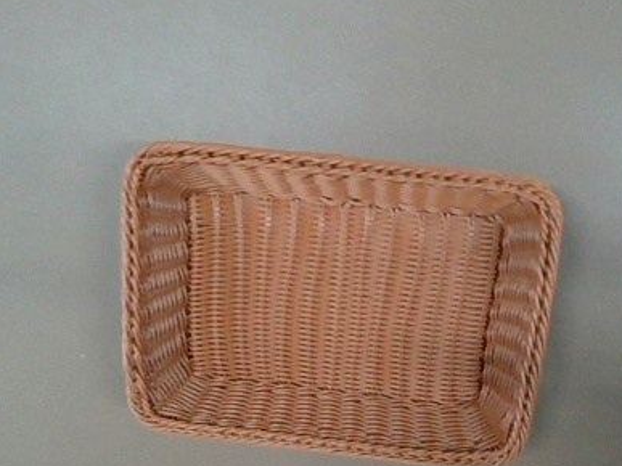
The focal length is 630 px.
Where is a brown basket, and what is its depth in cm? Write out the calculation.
Position in the image: (320, 302)
Opposite edges: (123, 282), (547, 327)
Size in the image = sqrt((547 - 123)^2 + (327 - 282)^2) = 426 px
True size ≈ 34.6 cm
Depth = focal length * true size / size in the image = 630 * 34.6 / 426 = 51.2 cm
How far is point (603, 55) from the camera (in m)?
0.50
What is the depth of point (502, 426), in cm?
53.6
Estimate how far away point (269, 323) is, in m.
0.57
